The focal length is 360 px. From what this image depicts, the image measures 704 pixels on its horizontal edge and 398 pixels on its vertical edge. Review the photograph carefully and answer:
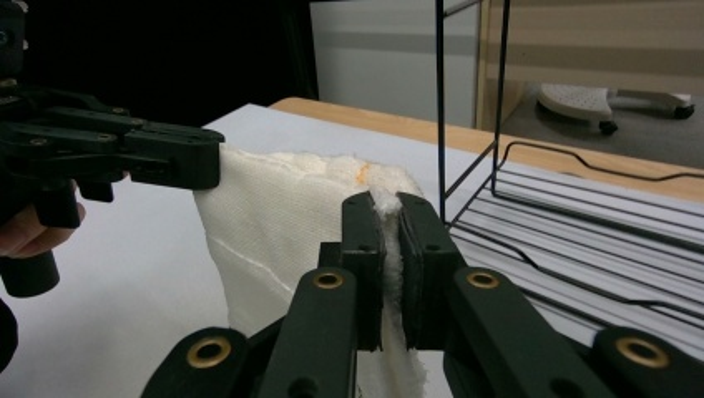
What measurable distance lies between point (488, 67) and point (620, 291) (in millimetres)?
1347

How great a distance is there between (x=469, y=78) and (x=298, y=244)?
1.484 m

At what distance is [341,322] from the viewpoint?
55 mm

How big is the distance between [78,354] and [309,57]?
1529 mm

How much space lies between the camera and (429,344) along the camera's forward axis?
0.079 m

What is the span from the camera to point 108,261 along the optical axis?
1.217 feet

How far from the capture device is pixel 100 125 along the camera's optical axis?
178mm

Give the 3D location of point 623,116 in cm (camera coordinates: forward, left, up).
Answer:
(167.0, -127.0, 38.2)

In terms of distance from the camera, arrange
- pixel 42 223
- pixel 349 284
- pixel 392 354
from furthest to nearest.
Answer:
pixel 42 223 > pixel 392 354 > pixel 349 284

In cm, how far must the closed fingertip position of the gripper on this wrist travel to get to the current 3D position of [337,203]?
1.7

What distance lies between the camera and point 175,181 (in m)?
0.167

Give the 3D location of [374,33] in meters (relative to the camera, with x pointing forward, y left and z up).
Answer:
(1.598, -0.103, 0.733)

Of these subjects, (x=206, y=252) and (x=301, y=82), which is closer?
(x=206, y=252)

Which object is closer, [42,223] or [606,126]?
[42,223]

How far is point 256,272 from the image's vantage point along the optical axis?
0.533 feet

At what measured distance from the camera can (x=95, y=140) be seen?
152mm

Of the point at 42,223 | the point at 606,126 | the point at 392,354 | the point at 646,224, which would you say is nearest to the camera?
the point at 392,354

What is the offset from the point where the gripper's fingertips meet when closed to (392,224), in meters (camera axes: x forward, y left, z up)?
(-0.020, -0.002, 0.000)

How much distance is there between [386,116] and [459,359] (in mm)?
568

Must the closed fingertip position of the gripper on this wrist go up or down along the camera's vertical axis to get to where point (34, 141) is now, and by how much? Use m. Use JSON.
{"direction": "up", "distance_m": 0.029}

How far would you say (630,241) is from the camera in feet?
0.965

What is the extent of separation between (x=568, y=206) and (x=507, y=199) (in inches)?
2.13

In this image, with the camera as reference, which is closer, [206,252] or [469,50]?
[206,252]

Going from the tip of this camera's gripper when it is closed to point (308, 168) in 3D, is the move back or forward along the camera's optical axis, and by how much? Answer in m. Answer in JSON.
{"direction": "forward", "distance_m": 0.032}

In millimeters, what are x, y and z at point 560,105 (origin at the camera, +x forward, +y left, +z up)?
(1648, -961, 430)

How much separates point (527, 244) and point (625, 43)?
120.9 centimetres

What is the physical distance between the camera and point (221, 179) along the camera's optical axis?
0.172m
